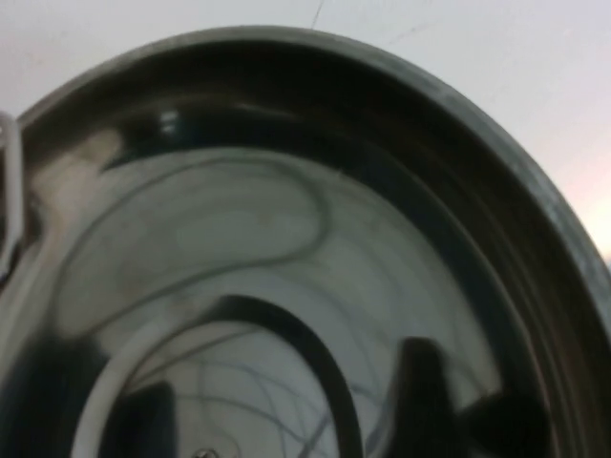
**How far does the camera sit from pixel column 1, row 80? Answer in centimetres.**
Roughly 37.8 cm.

